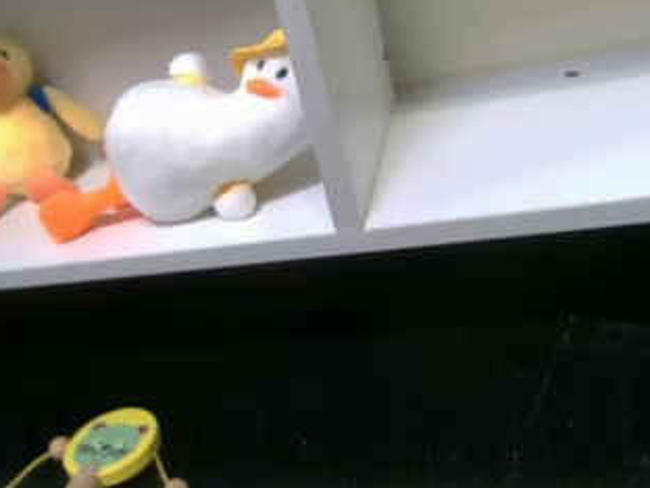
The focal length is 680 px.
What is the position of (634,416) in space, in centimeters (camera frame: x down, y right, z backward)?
(7.5, 13.4, -30.6)

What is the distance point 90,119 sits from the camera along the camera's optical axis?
47.6 centimetres

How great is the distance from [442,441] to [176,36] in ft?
1.023

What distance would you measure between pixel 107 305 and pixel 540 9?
362 millimetres

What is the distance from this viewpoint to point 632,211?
0.964 feet

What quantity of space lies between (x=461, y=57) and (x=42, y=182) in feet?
0.955

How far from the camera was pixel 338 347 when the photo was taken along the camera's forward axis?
1.289ft

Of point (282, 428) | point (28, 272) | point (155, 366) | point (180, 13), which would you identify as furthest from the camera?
point (180, 13)

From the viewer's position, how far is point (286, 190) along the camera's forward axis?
0.371m

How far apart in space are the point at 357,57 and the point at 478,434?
0.651 feet

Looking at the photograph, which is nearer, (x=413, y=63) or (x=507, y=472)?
(x=507, y=472)

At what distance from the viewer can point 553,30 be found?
451 mm

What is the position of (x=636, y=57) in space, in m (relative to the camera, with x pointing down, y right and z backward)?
(-0.116, 0.192, -0.429)

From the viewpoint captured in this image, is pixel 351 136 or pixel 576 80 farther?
pixel 576 80

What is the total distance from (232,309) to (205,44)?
18.0 centimetres

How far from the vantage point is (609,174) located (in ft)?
1.028

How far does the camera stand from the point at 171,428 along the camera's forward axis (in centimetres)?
36.6

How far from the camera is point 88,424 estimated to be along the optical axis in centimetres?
38.4

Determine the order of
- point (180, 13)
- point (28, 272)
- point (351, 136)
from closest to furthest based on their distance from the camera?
point (351, 136)
point (28, 272)
point (180, 13)

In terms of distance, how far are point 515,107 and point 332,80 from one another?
0.148 metres

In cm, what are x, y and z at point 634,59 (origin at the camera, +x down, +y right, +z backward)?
(-11.4, 18.9, -42.6)

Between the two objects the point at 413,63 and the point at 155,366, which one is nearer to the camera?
the point at 155,366

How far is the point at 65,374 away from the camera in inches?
17.12
